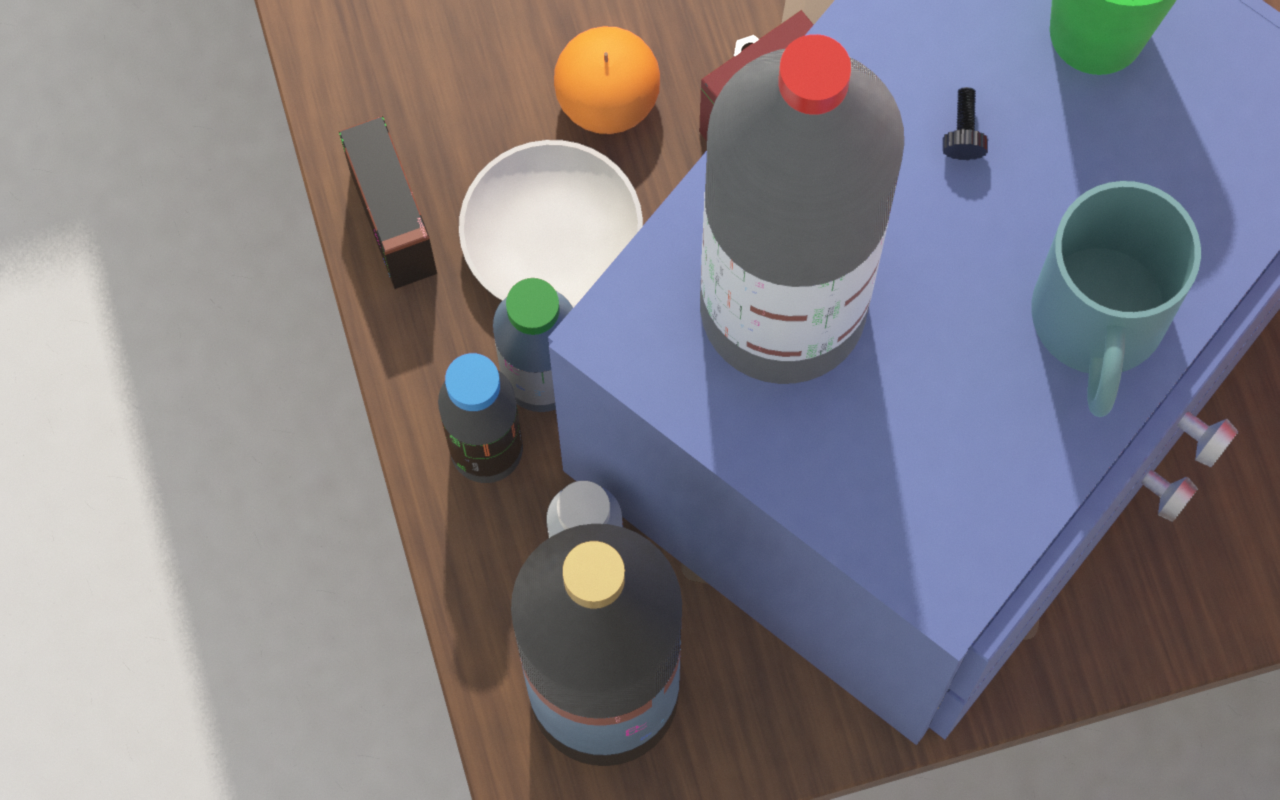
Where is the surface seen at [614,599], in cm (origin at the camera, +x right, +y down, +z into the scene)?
(-1.3, 9.8, 139.8)

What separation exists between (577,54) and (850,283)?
442 millimetres

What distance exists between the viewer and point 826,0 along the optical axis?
181.3 centimetres

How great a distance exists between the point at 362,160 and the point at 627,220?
0.168m

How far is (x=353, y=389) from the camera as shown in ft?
8.346

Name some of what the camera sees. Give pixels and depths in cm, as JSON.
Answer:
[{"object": "bolt", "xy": [965, 132], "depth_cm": 149.8}]

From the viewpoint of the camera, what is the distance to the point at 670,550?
1.701 m

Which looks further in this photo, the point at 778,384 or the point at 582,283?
the point at 582,283

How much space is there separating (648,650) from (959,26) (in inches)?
15.03

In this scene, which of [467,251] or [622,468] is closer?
[622,468]

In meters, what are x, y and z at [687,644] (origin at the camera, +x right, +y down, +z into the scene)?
(0.028, 0.145, 1.694)

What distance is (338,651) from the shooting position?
8.122 ft

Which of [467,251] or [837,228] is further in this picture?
[467,251]

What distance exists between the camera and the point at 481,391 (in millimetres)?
1592

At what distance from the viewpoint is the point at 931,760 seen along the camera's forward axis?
167.4 cm

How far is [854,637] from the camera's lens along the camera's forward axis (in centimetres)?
155.7

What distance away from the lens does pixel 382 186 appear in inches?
67.13

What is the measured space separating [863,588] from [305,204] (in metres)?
1.247
